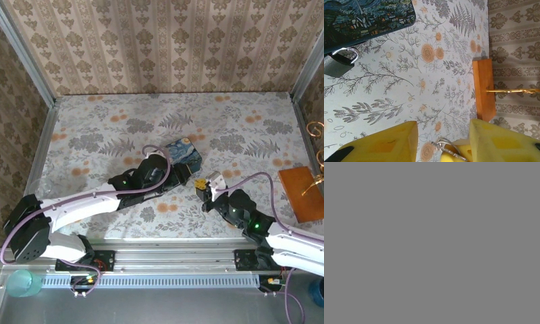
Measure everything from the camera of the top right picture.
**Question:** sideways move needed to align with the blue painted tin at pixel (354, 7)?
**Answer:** 8.3cm left.

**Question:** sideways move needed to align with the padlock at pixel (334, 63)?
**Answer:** 11.9cm left.

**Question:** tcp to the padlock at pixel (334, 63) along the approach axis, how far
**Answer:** 9.0cm.

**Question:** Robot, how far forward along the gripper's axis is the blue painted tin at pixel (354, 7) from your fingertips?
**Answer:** 8.8cm.

